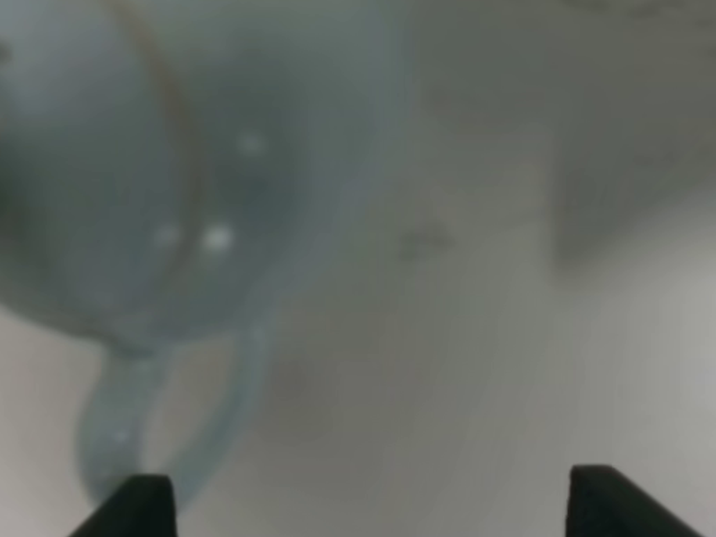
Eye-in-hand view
Question: Tell me the distance from the viewpoint to the point at (x=479, y=142). [m] Number only.
Answer: 0.155

Question: Which sits closer to the camera, the point at (x=258, y=475) or the point at (x=562, y=197), in this frame?
Answer: point at (x=562, y=197)

Question: Roughly how much farther back than the point at (x=371, y=192) is the point at (x=236, y=519) (m)? Number only.
Answer: 0.060

Question: At what distance from the camera does the point at (x=358, y=72) appear (m)? Number only.
Answer: 0.157

Question: What's the camera's distance to the point at (x=382, y=131) (m)? Number only.
Answer: 0.161

